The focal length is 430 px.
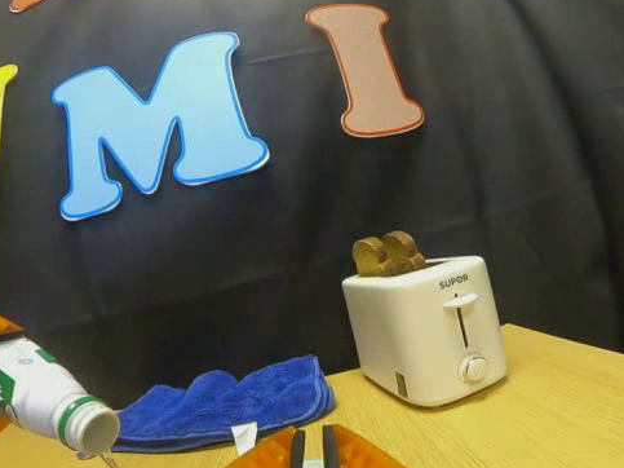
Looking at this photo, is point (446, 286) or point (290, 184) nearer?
point (446, 286)

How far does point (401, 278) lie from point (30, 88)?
817mm

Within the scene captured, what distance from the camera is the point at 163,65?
695 mm

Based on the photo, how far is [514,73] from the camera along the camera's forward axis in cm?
65.2

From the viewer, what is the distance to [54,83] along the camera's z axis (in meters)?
0.664

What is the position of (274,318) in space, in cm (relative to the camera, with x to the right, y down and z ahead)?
(-6.0, 15.4, 64.5)

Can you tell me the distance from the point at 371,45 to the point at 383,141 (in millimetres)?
244

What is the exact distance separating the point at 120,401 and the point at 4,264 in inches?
13.92

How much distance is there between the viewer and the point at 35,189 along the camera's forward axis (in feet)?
2.049

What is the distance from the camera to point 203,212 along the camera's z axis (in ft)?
2.145

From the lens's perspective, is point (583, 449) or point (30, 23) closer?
point (583, 449)

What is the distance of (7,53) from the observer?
0.664m

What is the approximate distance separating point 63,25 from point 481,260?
0.976 metres

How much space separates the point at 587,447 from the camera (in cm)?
21.8

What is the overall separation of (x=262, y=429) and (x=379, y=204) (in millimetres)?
452

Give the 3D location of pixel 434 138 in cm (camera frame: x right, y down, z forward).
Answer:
(22.8, -20.2, 72.7)

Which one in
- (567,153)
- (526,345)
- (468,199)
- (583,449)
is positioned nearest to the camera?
(583,449)

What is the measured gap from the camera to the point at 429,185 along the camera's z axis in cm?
71.2

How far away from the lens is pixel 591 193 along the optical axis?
0.552 m

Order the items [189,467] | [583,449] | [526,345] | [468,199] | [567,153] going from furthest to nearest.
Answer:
[468,199]
[567,153]
[526,345]
[189,467]
[583,449]

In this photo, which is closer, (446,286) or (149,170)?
(446,286)

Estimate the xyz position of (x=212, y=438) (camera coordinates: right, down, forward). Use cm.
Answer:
(-10.7, 25.1, 38.7)

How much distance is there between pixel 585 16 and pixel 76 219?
3.188 feet
